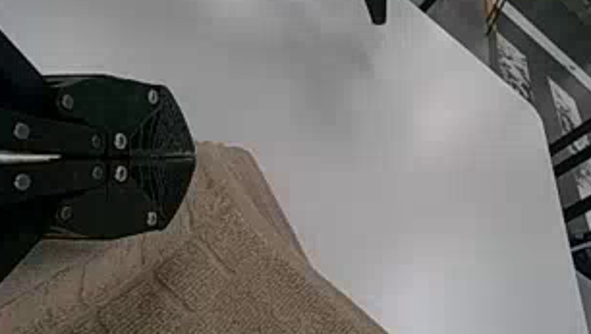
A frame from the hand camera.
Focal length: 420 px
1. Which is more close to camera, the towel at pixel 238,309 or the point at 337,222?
the towel at pixel 238,309
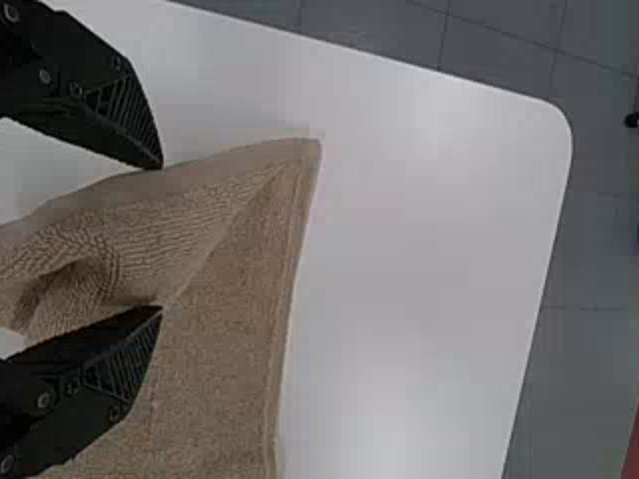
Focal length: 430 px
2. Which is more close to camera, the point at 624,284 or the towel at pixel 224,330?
the towel at pixel 224,330
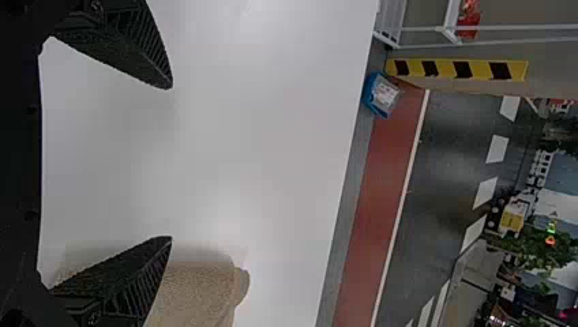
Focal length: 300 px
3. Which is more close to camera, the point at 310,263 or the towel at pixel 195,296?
the towel at pixel 195,296
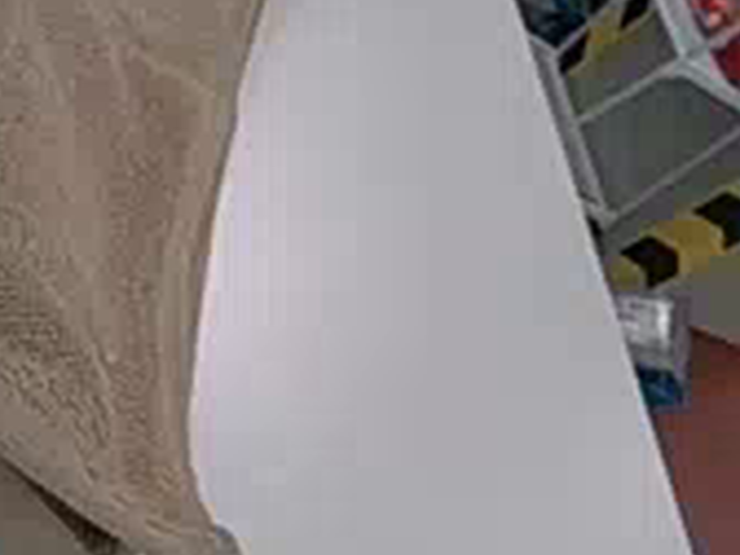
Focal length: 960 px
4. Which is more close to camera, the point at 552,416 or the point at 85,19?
the point at 85,19
